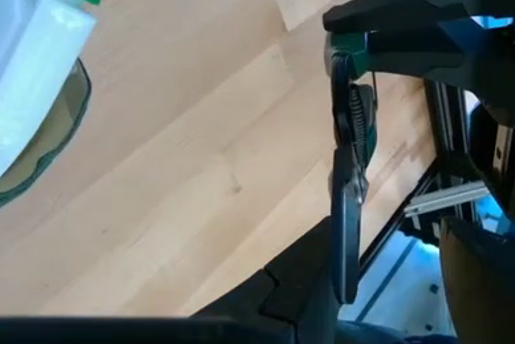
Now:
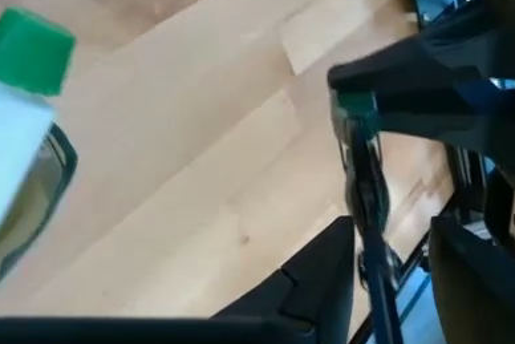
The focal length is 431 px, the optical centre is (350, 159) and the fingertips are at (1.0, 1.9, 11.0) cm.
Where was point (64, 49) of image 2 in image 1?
out of view
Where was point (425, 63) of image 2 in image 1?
[414, 2]
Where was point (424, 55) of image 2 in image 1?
out of view
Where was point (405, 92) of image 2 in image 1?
[395, 32]
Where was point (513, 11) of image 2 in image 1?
out of view
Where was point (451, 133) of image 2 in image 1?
[440, 71]
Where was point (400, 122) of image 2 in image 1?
[390, 62]
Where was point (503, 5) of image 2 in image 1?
out of view
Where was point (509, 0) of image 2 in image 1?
out of view
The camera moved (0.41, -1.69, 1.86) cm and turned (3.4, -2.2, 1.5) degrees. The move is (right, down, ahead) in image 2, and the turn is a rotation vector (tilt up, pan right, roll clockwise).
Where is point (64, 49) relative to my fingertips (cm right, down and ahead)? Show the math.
Match in image 1: out of view, so can't triangulate
Depth ≈ 9.2 cm
Right of the camera = (x - centre x) * depth / focal length = (64 - 350) * 9.2 / 431 = -6.1 cm
Down from the camera = (y - centre y) * depth / focal length = (49 - 159) * 9.2 / 431 = -2.3 cm
Offset = (right, down, depth) - fingertips = (-6.1, -2.3, 9.2) - (1.0, 1.9, 11.0) = (-7.1, -4.2, -1.8) cm
Would the fingertips close on that exact spot? no
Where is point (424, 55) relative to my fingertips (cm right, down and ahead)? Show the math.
Match in image 1: out of view, so can't triangulate
Depth ≈ 15.0 cm
Right of the camera = (x - centre x) * depth / focal length = (424 - 350) * 15.0 / 431 = 2.6 cm
Down from the camera = (y - centre y) * depth / focal length = (55 - 159) * 15.0 / 431 = -3.6 cm
Offset = (right, down, depth) - fingertips = (2.6, -3.6, 15.0) - (1.0, 1.9, 11.0) = (1.6, -5.5, 4.0) cm
Would the fingertips close on that exact spot? no
